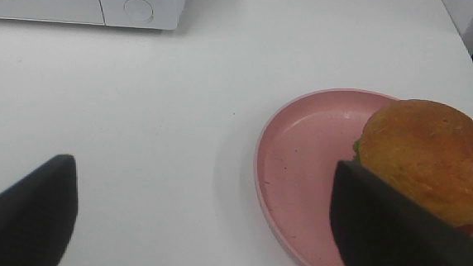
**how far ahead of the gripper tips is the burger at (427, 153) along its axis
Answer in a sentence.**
It's 15.2 centimeters.

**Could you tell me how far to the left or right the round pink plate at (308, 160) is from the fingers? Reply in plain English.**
Roughly 10.1 centimeters to the right for the round pink plate at (308, 160).

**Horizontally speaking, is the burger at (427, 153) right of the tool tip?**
yes

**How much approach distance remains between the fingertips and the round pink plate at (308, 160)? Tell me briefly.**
Close to 24.3 centimeters.

